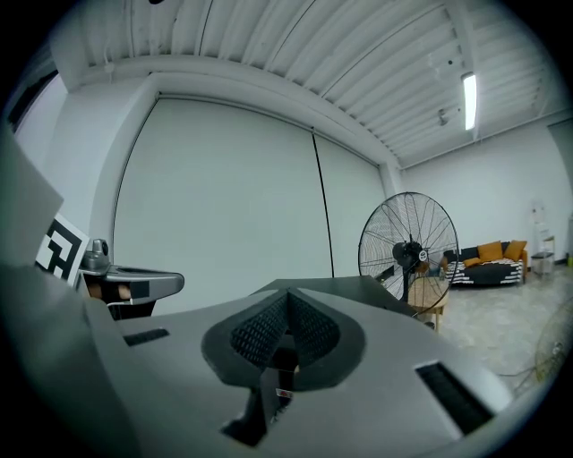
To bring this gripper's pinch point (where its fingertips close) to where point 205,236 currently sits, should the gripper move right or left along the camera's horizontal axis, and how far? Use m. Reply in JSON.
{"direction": "left", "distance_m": 0.533}

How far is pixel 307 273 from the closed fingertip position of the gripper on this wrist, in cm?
109.9

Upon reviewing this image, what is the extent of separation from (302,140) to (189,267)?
1596 mm

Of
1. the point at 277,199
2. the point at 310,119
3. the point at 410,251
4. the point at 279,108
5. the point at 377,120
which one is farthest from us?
the point at 377,120

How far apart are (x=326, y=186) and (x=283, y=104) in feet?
3.374

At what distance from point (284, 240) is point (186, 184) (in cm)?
82.7

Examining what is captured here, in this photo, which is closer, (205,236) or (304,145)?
(205,236)

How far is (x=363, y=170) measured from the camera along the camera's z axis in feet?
6.549

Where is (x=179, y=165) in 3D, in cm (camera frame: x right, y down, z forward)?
(-77.7, -41.3, 77.4)

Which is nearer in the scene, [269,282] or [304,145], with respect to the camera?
[269,282]

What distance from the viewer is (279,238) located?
41.68 inches

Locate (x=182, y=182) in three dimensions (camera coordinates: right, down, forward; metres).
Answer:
(-0.728, -0.280, 0.773)

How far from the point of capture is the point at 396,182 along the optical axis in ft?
7.397

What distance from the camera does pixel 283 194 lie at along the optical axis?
114.5 cm

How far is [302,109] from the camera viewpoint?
1.268m

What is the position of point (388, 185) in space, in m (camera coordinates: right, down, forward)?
(1.931, -0.737, 2.233)

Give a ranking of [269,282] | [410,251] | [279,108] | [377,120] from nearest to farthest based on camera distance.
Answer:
[410,251] → [269,282] → [279,108] → [377,120]

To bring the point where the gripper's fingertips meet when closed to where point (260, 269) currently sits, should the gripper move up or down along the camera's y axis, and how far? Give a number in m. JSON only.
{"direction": "down", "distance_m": 0.280}

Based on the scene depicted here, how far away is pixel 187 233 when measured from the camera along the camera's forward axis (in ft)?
2.463

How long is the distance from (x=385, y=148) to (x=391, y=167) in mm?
441

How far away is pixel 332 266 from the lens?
1279mm

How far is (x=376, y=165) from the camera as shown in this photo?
7.598ft

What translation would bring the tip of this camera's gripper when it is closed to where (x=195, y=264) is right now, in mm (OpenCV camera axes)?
(-580, 205, 638)

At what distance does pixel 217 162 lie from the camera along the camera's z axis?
0.912 m

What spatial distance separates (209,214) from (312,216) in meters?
0.861

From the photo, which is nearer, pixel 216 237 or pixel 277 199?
pixel 216 237

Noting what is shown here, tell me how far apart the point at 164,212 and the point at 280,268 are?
0.911 meters
